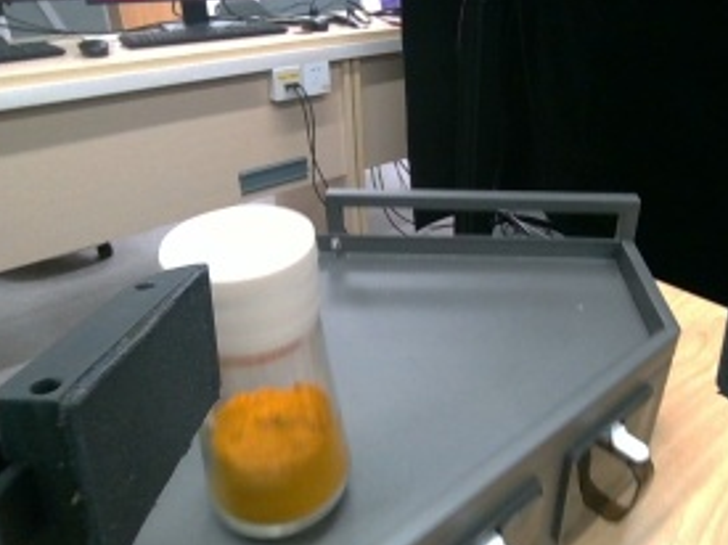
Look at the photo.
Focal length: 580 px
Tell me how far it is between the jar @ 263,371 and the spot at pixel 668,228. 1.2m
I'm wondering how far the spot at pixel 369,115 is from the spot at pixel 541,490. 1.6m
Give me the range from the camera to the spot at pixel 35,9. 1.9m
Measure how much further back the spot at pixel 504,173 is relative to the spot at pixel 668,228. 0.5m
